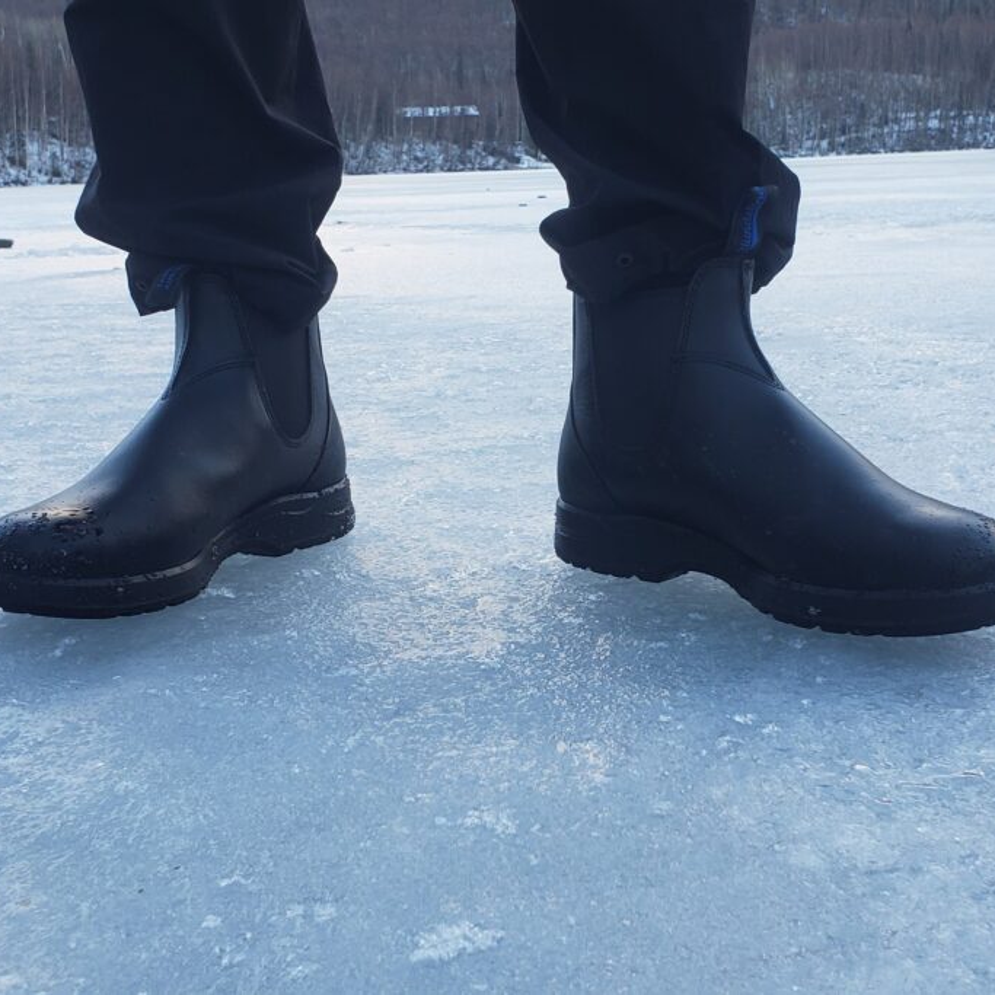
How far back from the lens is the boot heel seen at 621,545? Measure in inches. 41.4
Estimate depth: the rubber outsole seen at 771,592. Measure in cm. 98.1
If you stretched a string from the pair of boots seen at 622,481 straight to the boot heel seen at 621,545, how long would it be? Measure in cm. 3.6
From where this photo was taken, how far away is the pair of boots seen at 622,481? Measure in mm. 1053
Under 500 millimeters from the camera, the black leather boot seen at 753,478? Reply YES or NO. NO
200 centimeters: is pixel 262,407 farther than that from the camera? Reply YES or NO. NO
